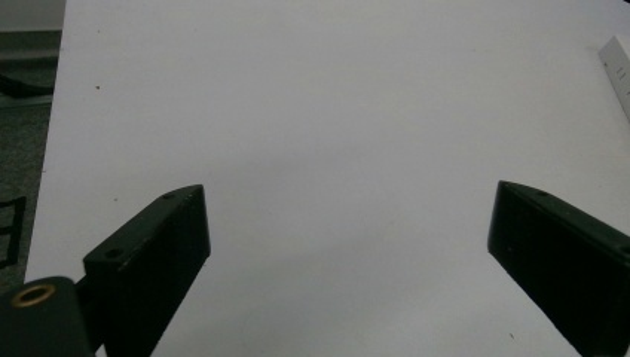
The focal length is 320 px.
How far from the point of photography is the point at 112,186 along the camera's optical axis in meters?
0.174

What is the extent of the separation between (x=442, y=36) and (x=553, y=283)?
0.337 m

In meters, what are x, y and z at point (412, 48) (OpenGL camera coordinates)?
(0.097, 0.130, -0.321)

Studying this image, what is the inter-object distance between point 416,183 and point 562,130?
16.1 cm

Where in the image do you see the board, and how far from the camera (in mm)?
(349, 223), 179 mm

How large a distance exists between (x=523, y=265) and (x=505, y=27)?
1.345ft

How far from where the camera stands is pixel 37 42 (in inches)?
52.41

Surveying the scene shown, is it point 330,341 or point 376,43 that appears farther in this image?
point 376,43

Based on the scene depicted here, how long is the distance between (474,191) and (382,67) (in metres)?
0.142

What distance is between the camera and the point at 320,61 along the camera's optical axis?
0.281 metres

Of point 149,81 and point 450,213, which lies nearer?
point 450,213

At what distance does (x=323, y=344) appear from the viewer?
5.45 inches

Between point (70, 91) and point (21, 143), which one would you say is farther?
point (21, 143)

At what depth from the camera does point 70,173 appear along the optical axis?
17.5cm

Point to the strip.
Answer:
[618, 69]

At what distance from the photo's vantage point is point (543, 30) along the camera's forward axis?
0.403 metres

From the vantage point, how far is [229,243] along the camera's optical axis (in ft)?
0.533

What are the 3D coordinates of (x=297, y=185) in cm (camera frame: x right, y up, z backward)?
(-1.0, -0.4, -19.2)

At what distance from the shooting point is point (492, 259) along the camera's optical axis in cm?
17.7
